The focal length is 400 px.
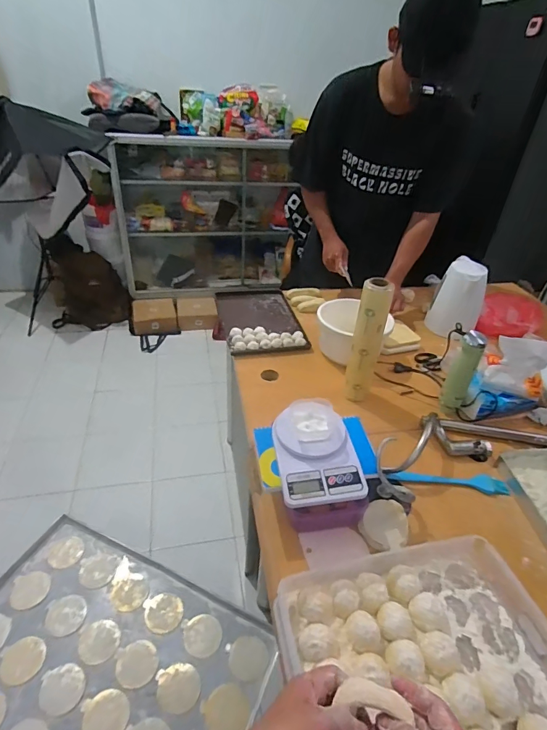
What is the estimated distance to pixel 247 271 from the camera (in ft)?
9.398

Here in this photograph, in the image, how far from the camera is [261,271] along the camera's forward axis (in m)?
2.910

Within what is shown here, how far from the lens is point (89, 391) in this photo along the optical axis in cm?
206.2

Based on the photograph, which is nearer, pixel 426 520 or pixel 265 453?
pixel 265 453

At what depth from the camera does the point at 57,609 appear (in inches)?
33.11

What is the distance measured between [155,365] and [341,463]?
1.764 meters

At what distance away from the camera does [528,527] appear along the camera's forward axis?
75.7 centimetres

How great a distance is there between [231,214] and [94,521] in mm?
2009

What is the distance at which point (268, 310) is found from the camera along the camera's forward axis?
1.353 m

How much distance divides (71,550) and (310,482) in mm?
640

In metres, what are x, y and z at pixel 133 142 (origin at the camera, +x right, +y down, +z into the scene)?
(-0.804, -1.273, 2.306)

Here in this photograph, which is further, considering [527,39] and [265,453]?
[527,39]

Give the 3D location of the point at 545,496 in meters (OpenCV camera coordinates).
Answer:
(0.544, 0.262, 0.805)

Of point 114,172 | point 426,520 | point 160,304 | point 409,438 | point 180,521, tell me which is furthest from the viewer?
point 160,304

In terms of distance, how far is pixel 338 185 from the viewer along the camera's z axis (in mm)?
1372

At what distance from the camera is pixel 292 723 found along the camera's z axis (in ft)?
1.062

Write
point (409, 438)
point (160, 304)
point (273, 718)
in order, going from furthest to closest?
point (160, 304) → point (409, 438) → point (273, 718)

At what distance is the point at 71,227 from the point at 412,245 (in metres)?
2.129

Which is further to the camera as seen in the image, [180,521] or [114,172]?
[114,172]

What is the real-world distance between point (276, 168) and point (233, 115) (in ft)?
1.341

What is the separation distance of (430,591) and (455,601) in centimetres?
4.0

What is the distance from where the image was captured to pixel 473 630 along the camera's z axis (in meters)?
0.612

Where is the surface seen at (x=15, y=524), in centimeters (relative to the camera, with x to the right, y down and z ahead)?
(-91.3, 56.1, 142.3)
